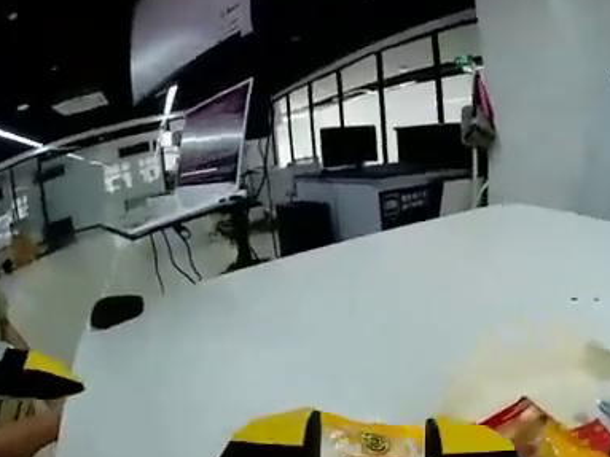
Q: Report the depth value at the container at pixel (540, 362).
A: 217 millimeters
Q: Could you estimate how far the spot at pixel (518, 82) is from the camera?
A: 2033 millimeters
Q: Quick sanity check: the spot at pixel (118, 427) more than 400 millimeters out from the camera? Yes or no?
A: no
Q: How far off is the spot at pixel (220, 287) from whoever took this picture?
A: 558 millimeters
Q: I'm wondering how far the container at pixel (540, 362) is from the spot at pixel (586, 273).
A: 305 millimeters
